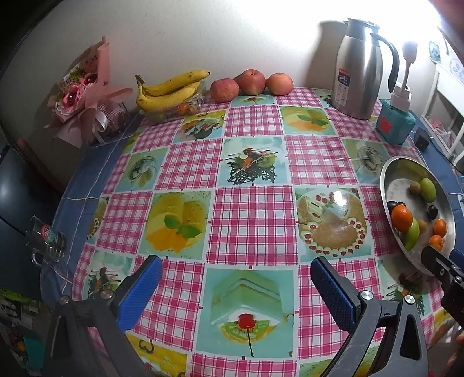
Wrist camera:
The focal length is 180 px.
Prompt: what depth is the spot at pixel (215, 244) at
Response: About 24.2 centimeters.

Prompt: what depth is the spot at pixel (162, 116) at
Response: About 41.8 centimeters.

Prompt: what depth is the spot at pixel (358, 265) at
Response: About 19.1 centimeters.

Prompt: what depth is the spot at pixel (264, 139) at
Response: About 33.1 centimeters.

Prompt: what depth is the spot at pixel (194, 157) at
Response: About 33.6 centimeters.

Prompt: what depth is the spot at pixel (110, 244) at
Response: About 26.7 centimeters.

